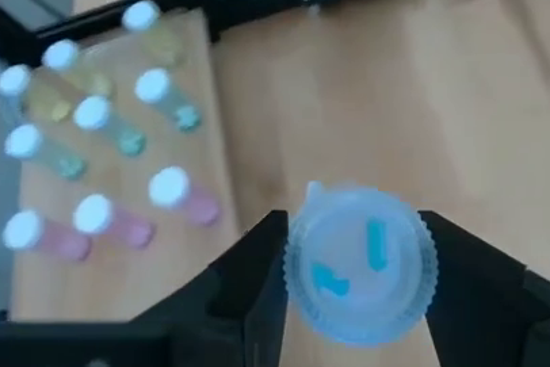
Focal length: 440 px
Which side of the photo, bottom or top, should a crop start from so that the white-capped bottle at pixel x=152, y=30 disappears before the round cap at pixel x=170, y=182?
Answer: top
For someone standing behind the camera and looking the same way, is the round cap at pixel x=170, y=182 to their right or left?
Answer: left
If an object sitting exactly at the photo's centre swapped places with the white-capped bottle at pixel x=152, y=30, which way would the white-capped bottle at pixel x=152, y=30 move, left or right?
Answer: right
